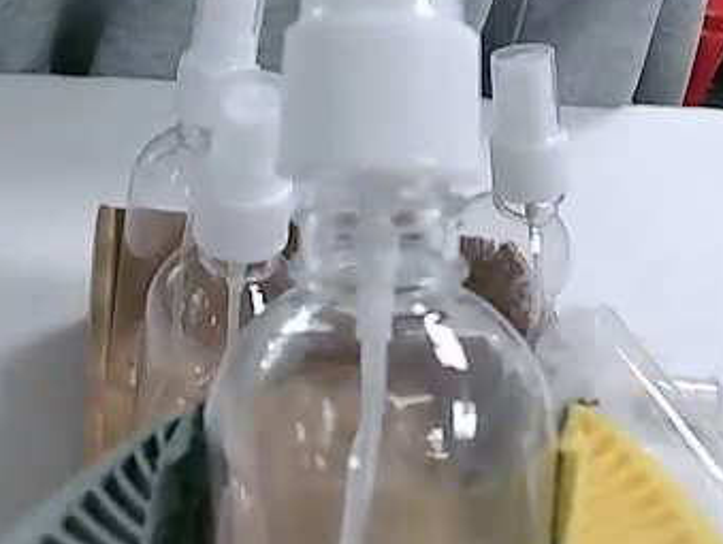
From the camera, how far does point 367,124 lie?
96mm

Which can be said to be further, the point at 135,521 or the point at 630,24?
the point at 630,24

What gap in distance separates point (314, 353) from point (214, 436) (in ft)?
0.061

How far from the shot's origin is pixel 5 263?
39.8 cm

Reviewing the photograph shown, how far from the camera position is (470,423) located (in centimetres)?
10.4

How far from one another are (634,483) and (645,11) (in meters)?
0.534

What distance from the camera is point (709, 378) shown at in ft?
1.329

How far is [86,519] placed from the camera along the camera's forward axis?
0.098 metres

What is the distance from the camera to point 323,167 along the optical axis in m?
0.098

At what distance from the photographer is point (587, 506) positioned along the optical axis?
10.1 cm

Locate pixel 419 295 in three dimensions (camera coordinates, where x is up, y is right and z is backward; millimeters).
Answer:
(-3, 6, -104)

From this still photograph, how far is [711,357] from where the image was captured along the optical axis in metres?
0.419

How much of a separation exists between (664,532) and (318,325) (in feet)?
0.133

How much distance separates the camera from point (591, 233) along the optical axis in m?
0.480

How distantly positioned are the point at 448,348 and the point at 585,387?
0.950 feet

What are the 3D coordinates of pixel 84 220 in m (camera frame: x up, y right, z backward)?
(0.023, -0.124, -0.427)

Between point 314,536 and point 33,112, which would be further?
point 33,112

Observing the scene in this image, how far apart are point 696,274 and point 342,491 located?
40.1cm

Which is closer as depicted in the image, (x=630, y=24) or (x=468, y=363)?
(x=468, y=363)

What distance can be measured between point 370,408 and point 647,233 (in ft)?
1.358

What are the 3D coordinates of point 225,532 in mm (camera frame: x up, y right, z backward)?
(-30, -16, -113)
